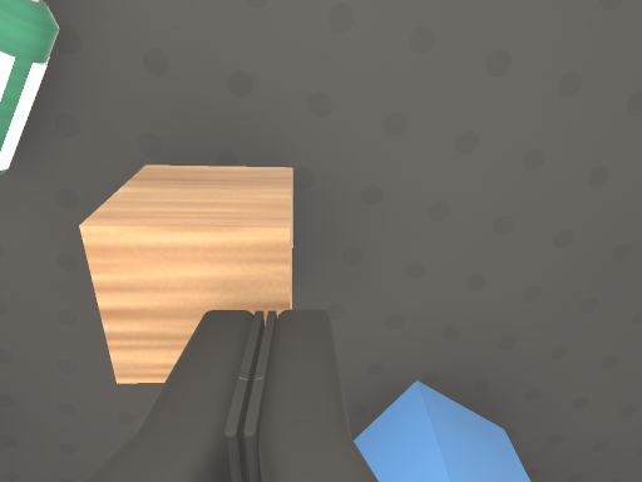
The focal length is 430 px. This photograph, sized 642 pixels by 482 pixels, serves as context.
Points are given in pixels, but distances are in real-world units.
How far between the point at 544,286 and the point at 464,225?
33 millimetres

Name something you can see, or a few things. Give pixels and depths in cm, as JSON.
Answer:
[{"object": "block", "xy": [186, 257], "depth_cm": 7.7}]

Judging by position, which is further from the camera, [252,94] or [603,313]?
[603,313]

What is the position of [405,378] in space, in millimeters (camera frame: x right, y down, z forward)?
(27, 44, 139)

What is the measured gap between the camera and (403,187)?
0.110 m

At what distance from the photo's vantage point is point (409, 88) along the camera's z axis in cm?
10.0

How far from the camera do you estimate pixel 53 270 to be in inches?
4.58

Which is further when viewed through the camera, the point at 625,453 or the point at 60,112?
the point at 625,453

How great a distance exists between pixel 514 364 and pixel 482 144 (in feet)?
0.244

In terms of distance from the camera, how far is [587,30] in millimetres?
96

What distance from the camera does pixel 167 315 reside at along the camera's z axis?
8.2cm

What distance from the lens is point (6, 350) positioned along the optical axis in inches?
5.02

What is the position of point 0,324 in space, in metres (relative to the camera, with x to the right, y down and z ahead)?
(-0.091, 0.024, 0.123)

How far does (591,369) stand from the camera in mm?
141

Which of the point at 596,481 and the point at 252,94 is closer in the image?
the point at 252,94

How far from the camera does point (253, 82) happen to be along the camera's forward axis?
98mm

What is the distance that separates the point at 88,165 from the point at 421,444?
11.5 cm

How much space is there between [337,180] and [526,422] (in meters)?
0.111
